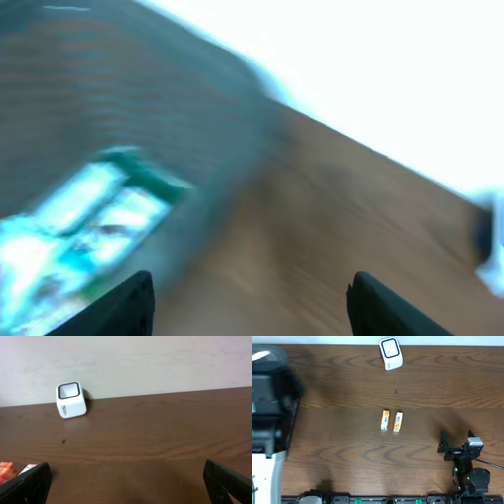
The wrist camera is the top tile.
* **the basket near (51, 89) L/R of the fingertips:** left
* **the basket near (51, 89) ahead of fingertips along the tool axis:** 30.4 cm
